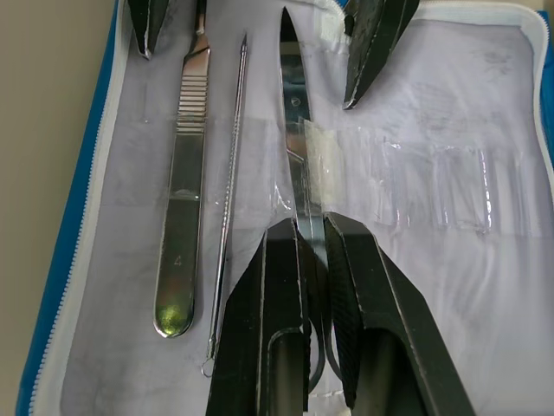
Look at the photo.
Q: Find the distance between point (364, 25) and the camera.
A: 4.8 in
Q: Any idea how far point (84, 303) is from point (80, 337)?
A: 0.4 in
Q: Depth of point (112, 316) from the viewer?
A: 4.0 in
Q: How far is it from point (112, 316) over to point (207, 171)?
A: 2.1 in
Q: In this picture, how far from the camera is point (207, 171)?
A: 4.6 in
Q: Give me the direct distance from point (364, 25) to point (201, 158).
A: 3.0 in
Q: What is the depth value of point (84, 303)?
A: 4.0 in
